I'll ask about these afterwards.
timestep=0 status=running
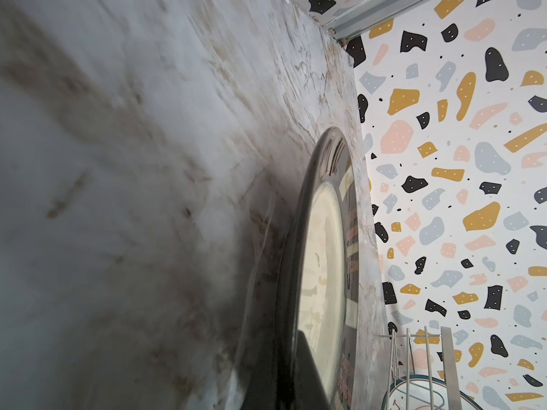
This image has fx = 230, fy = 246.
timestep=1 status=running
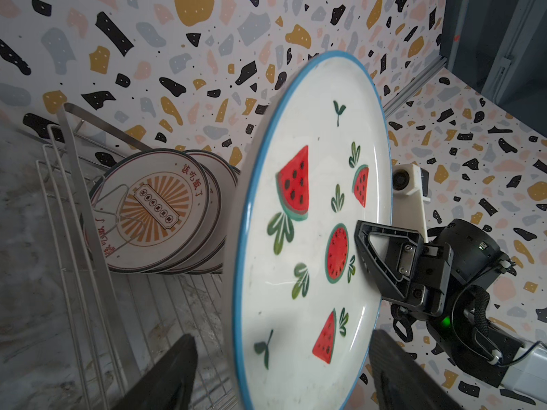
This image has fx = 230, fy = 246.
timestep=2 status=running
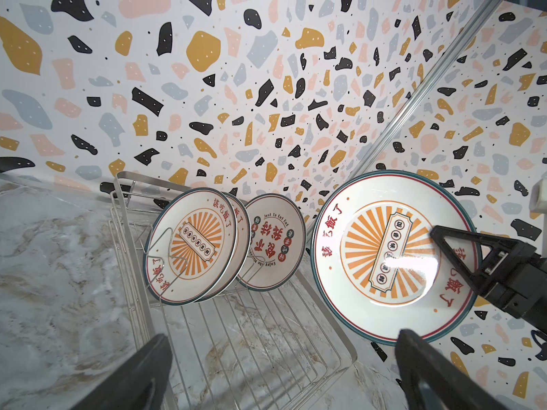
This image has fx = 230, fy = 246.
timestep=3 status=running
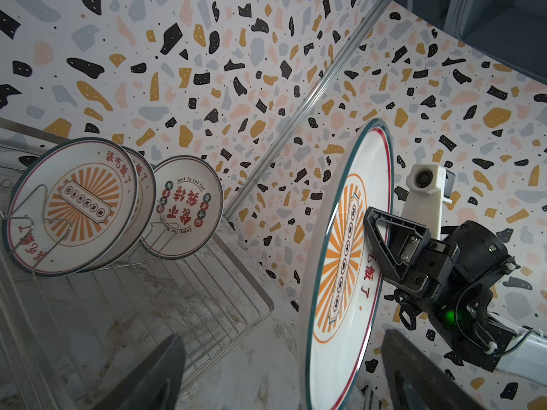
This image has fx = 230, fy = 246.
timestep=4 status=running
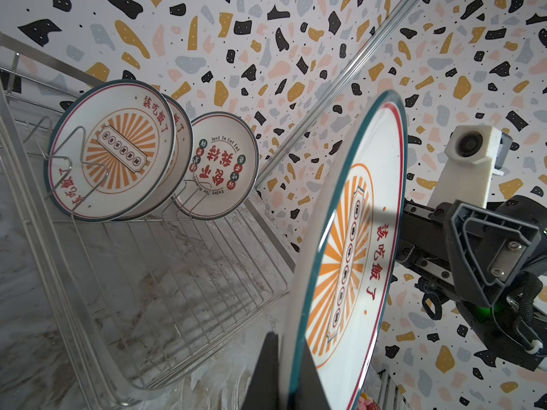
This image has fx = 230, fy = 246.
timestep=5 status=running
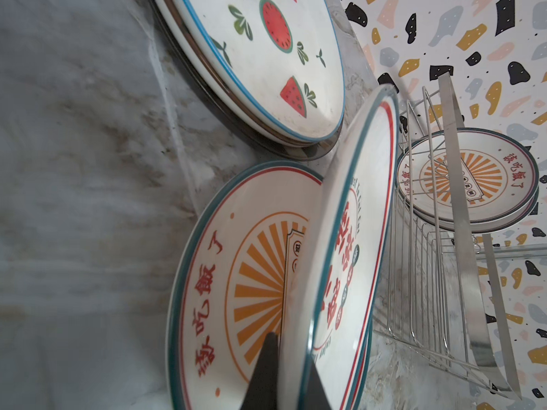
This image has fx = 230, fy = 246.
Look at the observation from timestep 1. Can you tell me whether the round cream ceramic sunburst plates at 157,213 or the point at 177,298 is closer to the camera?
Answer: The round cream ceramic sunburst plates at 157,213.
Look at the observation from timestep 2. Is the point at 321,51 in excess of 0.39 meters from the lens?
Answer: Yes.
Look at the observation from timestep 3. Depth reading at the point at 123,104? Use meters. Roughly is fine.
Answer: 0.50 meters.
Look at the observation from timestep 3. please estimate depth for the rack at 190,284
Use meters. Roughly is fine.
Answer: 0.47 meters.
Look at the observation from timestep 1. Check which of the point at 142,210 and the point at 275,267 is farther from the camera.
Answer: The point at 142,210.
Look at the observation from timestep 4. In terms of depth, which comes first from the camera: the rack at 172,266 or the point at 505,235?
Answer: The point at 505,235.
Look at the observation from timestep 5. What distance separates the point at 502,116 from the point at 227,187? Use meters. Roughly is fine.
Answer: 0.63 meters.
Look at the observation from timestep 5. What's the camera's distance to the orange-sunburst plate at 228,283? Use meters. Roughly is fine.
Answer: 0.13 meters.
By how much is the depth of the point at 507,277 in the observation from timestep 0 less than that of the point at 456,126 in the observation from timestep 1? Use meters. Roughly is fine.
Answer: 0.35 meters.
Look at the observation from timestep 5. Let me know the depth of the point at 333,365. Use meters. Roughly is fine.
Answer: 0.15 meters.
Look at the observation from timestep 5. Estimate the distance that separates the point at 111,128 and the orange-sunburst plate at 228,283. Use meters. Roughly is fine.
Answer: 0.10 meters.
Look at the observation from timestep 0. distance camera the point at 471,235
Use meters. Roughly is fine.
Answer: 0.42 meters.
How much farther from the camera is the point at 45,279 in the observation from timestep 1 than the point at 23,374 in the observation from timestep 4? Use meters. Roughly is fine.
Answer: 0.08 meters.
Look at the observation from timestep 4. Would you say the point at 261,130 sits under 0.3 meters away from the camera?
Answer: No.
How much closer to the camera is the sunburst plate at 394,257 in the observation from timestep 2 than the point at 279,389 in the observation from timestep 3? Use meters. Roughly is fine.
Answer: 0.13 meters.
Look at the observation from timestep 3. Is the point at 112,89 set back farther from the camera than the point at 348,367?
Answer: Yes.
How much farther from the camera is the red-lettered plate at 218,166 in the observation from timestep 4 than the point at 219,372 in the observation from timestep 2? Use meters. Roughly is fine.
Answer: 0.11 meters.
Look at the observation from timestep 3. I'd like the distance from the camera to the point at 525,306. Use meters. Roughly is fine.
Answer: 0.54 meters.
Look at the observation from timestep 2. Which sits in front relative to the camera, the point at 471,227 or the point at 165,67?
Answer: The point at 471,227.
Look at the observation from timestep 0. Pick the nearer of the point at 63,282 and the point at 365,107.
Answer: The point at 63,282.
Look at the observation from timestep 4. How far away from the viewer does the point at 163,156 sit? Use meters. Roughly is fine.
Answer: 0.28 meters.
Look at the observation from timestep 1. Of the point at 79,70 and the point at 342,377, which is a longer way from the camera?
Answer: The point at 79,70.
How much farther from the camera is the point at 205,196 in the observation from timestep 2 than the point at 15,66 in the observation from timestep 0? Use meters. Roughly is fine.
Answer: 0.32 meters.
